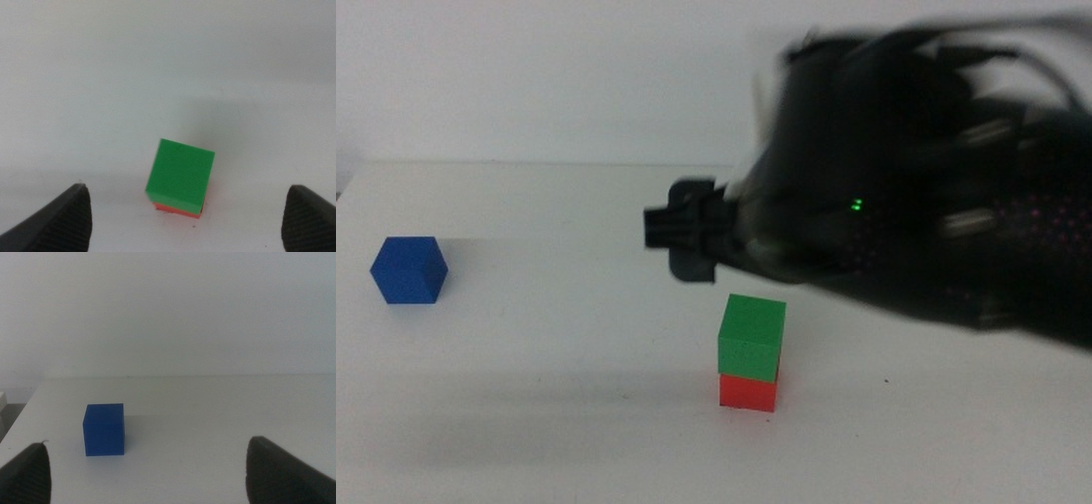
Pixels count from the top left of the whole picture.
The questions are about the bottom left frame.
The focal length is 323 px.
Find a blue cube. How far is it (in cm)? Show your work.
Position in the image: (105, 429)
Opposite edges: (103, 404), (103, 455)
Apparent size = 455 - 404 = 51 px
Actual size: about 6.9 cm
Distance = focal length * actual size / apparent size = 323 * 6.9 / 51 = 43.7 cm
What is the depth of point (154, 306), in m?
0.588
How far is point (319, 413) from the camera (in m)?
0.512
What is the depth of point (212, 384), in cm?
61.1
